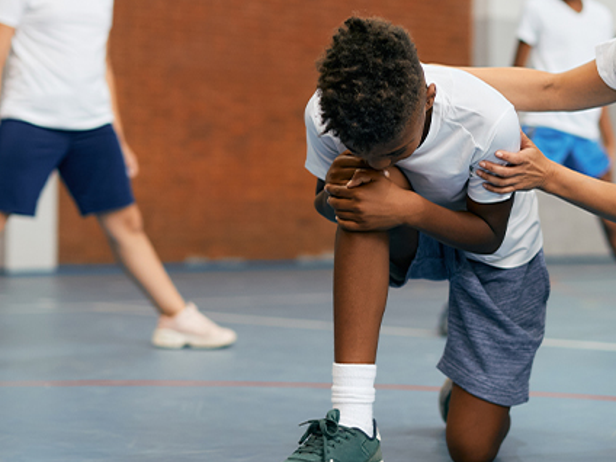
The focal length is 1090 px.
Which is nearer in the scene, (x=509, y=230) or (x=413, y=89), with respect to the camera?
(x=413, y=89)

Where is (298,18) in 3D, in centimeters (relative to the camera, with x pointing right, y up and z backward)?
(-8, 173, -885)

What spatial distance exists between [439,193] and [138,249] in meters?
2.00

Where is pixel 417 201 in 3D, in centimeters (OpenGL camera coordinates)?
(19, 5, -188)

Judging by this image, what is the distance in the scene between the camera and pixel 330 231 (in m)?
9.22

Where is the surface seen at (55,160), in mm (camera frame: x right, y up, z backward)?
(-832, 234, -3685)

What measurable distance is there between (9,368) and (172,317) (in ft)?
2.25

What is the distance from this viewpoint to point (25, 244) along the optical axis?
7668 mm

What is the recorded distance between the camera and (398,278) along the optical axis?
88.1 inches

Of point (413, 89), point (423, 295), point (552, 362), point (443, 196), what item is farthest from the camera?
point (423, 295)

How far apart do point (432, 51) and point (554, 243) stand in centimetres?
232

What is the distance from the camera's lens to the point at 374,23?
5.62 feet

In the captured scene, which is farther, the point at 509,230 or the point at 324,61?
the point at 509,230

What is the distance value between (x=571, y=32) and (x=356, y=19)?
3.07 metres

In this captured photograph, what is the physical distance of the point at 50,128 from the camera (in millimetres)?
3670

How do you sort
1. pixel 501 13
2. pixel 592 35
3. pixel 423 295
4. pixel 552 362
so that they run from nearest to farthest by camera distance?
pixel 552 362 < pixel 592 35 < pixel 423 295 < pixel 501 13

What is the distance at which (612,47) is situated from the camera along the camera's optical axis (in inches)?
82.3

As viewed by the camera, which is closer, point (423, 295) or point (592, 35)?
point (592, 35)

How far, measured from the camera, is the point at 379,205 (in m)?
1.86

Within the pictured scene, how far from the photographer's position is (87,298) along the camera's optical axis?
5.84m

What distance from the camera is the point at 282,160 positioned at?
890cm

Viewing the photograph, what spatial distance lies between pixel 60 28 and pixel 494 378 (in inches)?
86.3

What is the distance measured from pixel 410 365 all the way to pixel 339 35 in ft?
6.15
